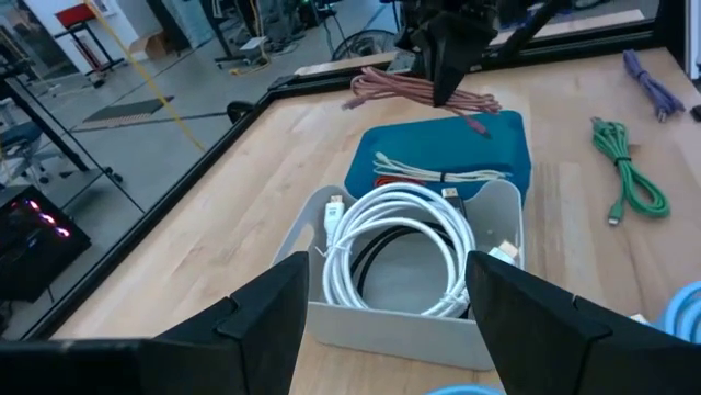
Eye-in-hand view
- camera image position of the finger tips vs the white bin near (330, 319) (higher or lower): higher
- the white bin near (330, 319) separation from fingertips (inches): 7.3
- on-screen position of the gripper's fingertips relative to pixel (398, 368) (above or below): above
